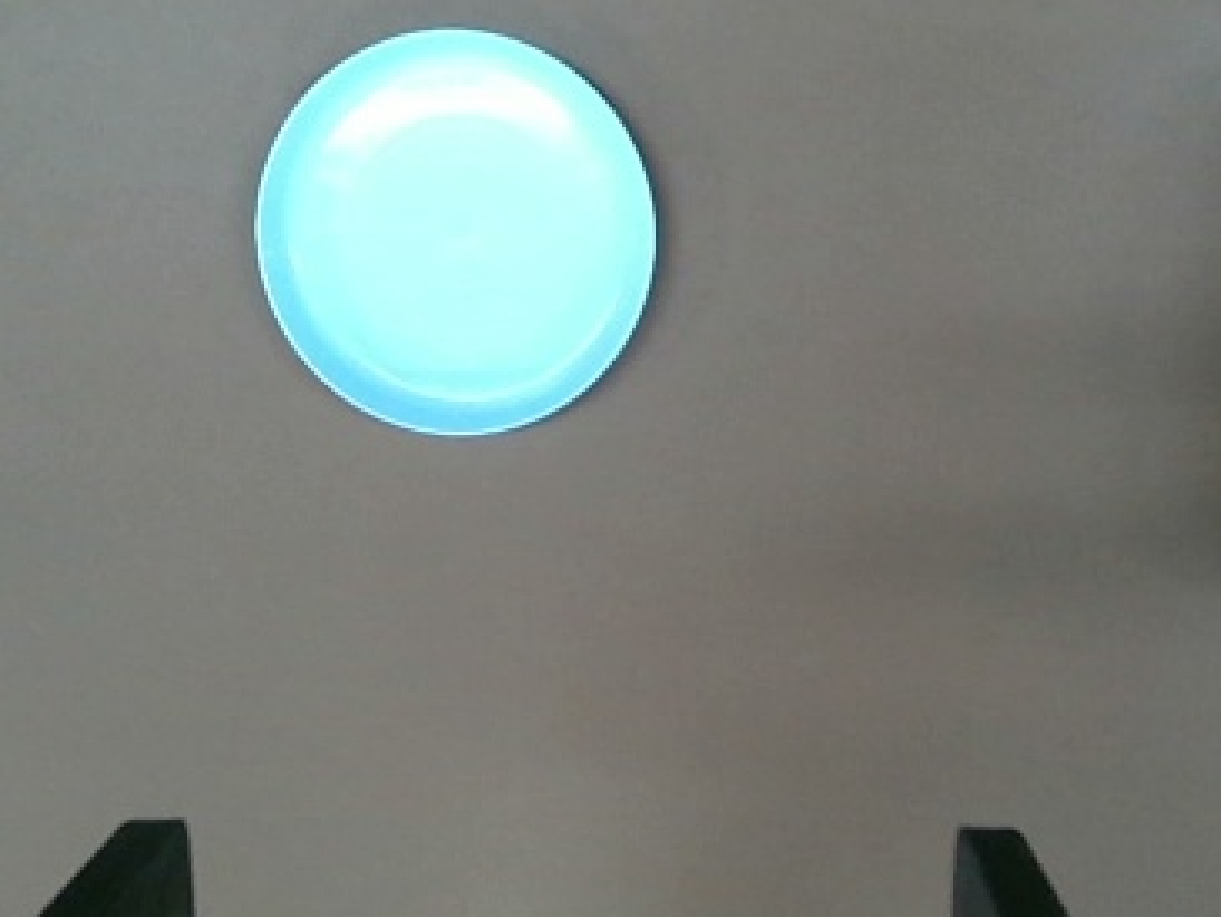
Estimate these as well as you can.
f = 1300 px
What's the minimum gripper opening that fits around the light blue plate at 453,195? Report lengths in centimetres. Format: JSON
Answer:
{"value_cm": 18.5}
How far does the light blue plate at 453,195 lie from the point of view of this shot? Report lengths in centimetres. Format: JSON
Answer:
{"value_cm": 60.2}
